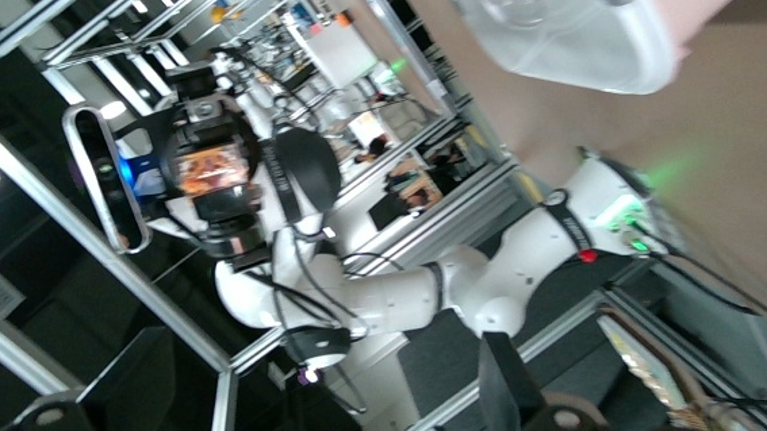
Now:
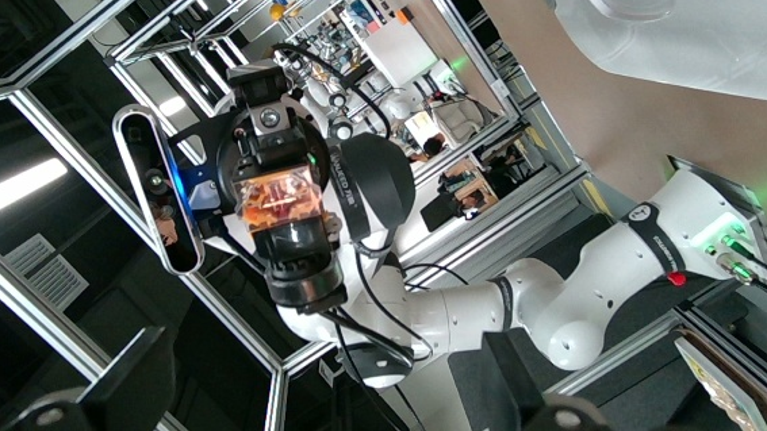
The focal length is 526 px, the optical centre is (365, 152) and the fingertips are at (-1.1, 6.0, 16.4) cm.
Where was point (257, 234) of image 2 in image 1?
[196, 200]
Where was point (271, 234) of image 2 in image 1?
[206, 199]
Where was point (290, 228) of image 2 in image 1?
[222, 194]
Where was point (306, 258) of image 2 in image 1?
[235, 218]
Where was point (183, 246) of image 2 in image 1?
[129, 226]
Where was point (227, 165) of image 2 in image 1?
[169, 152]
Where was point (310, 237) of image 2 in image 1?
[238, 200]
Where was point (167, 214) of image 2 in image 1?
[115, 198]
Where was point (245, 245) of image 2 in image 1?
[188, 223]
